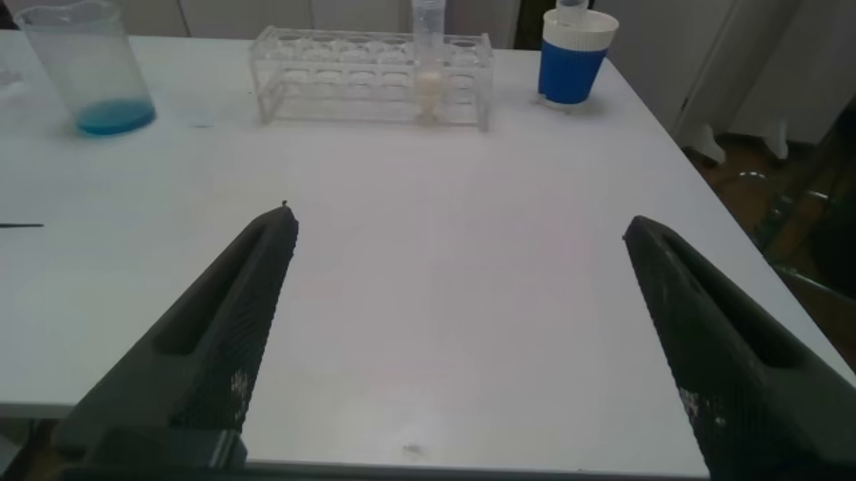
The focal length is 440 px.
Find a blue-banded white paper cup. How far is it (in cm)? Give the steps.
Location: (575, 46)
Edge pixels: (542, 55), (602, 61)
Size in the image = sqrt((602 - 542)**2 + (61 - 55)**2) = 60 px
True size ~ 6.3 cm
Distance from the camera = focal length * true size / size in the image = 440 * 6.3 / 60 = 46.2 cm
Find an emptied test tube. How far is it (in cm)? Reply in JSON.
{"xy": [430, 58], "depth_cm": 43.2}
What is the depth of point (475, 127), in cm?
45.9
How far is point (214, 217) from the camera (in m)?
0.345
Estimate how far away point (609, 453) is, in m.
0.217
